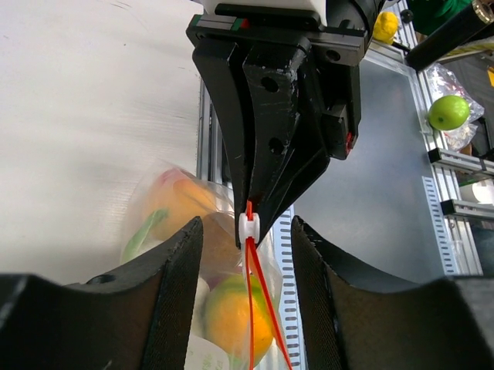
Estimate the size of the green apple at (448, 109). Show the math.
True size ≈ 8.1 cm
Opposite edges: (448, 95), (448, 130)
Size in the image = 130 - 95 = 35 px
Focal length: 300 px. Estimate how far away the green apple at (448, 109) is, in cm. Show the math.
Depth = focal length · true size / size in the image = 300 · 8.1 / 35 = 69.4 cm
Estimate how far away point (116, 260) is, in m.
0.346
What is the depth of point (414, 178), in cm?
63.4
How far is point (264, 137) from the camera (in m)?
0.151
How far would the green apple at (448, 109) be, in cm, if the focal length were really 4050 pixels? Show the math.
Depth = focal length · true size / size in the image = 4050 · 8.1 / 35 = 937.3 cm
